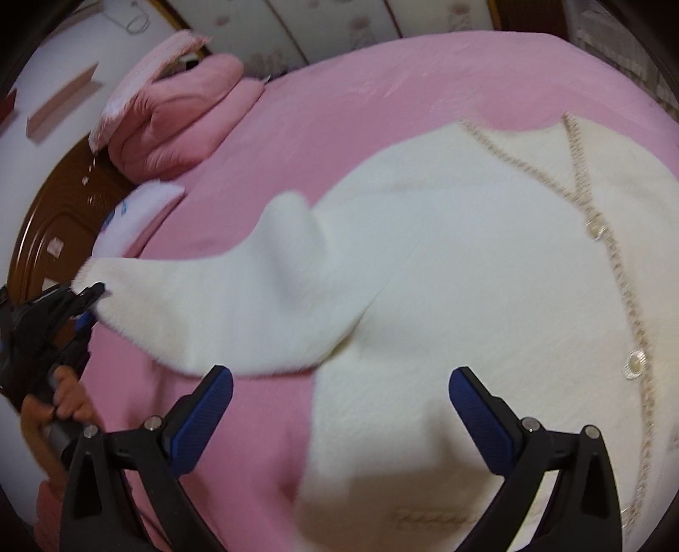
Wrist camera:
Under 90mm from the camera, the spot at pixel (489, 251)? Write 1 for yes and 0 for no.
0
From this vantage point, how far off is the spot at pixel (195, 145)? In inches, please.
Roughly 28.4in
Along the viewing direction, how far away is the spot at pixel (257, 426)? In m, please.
Roughly 0.220m
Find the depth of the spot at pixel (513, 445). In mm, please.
Roughly 61mm
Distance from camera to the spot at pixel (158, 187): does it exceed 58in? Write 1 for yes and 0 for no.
0
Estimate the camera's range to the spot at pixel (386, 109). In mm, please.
Roughly 400mm
